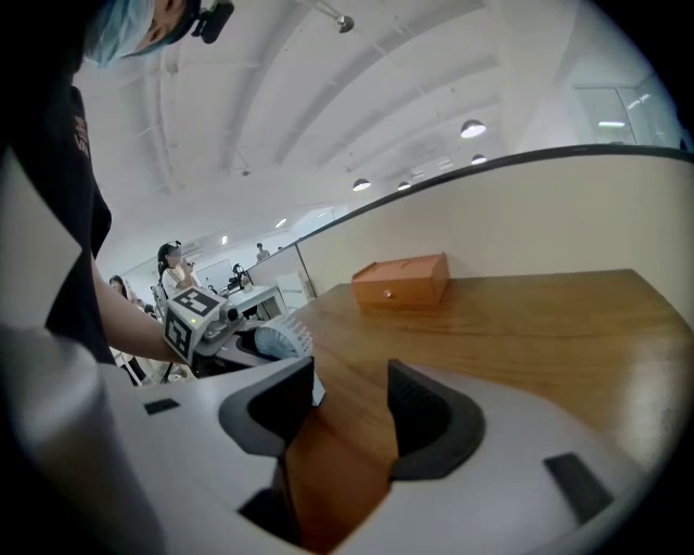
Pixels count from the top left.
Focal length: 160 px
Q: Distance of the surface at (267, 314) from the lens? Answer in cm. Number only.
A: 233.5
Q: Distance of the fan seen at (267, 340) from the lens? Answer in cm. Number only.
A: 17.7
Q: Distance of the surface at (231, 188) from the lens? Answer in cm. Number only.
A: 293.6
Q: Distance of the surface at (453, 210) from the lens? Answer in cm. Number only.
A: 35.3
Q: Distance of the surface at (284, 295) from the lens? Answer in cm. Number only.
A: 107.8
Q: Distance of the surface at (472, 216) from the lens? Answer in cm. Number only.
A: 32.8
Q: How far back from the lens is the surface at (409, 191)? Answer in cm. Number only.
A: 41.0
